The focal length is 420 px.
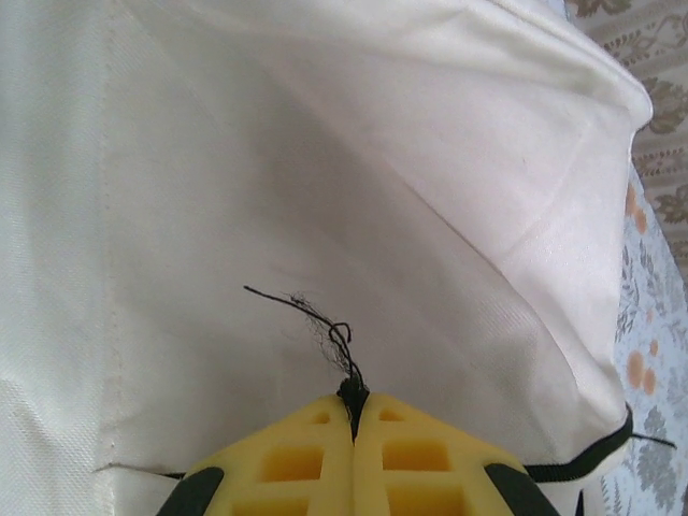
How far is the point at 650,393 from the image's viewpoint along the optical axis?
0.46 meters

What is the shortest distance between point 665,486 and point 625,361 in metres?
0.18

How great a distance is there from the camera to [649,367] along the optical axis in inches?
18.05

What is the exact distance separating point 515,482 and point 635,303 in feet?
1.56

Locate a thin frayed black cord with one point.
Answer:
(321,317)

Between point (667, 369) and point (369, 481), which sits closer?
point (369, 481)

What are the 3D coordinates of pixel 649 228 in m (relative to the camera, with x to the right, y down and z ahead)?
(0.343, -0.033, 0.471)

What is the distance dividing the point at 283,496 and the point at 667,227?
61.9 cm

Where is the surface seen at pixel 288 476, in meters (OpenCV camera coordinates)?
(-0.010, 0.038, 0.073)

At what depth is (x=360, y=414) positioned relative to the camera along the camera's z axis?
0.266 feet

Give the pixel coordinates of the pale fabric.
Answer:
(452, 194)

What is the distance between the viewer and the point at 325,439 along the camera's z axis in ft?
0.23

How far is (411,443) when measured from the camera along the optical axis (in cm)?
7.2

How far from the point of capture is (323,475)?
62mm

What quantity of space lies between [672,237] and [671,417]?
0.22 m

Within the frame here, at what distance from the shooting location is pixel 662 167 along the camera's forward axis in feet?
1.54

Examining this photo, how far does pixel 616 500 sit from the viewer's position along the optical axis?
0.40 meters
